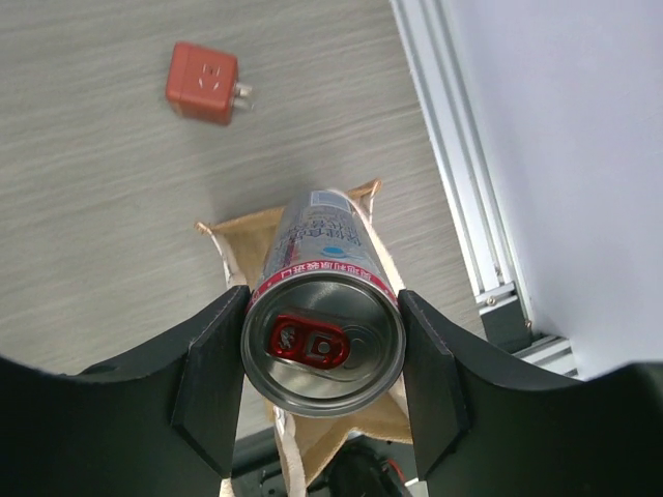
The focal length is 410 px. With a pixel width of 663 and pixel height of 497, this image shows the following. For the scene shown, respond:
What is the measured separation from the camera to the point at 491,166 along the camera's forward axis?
523 millimetres

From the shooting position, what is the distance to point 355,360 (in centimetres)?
12.5

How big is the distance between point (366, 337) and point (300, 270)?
29mm

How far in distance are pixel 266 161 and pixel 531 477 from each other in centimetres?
41.6

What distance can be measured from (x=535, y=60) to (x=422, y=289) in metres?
0.273

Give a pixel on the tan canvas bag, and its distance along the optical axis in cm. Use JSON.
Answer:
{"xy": [240, 247], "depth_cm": 40.6}

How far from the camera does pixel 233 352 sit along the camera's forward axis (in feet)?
0.379

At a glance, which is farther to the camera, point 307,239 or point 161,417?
point 307,239

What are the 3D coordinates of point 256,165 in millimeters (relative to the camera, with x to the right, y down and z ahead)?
(-83, -90, 438)

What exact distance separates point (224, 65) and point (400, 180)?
0.223 metres

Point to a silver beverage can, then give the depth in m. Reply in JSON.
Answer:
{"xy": [322, 269], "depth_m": 0.122}

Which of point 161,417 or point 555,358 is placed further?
point 555,358

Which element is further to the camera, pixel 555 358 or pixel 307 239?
pixel 555 358

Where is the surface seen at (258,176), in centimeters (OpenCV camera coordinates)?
(-8.1, -7.7, 43.9)

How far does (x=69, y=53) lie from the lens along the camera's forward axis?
40.0 cm

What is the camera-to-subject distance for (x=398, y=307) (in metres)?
0.127

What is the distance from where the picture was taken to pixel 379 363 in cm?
12.6

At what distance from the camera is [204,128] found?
42.7 centimetres

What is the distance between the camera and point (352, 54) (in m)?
0.458
